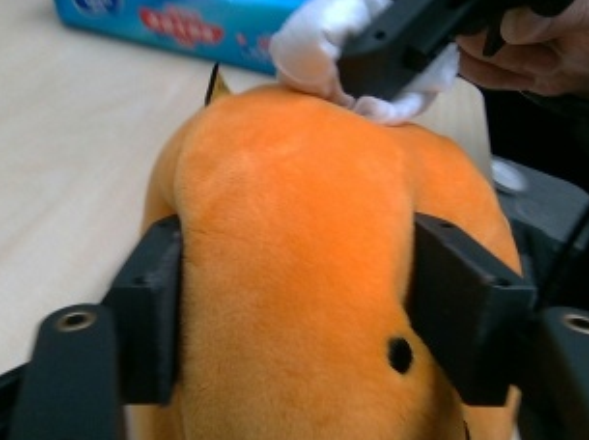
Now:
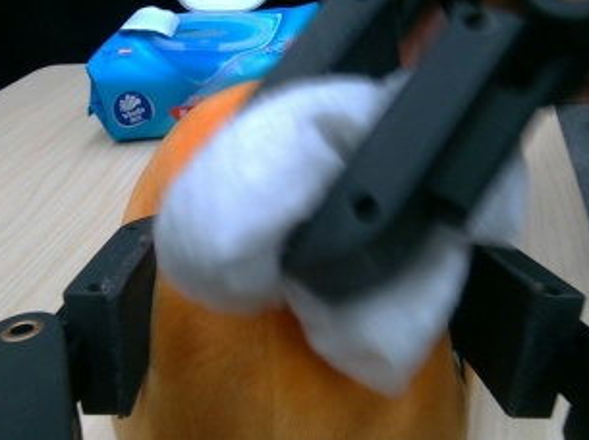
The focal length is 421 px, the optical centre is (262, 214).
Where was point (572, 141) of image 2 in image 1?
hidden
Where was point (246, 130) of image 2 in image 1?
moved
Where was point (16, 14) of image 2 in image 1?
out of view
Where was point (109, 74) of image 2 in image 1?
out of view
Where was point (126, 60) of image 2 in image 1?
out of view
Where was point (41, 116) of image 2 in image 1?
out of view
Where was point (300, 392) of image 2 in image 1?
moved
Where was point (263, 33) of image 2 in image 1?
out of view
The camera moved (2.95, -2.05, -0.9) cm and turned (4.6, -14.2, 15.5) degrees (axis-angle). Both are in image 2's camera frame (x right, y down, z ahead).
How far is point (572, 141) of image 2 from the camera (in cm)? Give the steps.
Match in image 1: hidden, so can't triangulate
Estimated depth ≈ 132.7 cm
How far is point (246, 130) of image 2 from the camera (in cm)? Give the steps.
Match in image 1: it moved, so can't triangulate
Estimated depth ≈ 4.1 cm
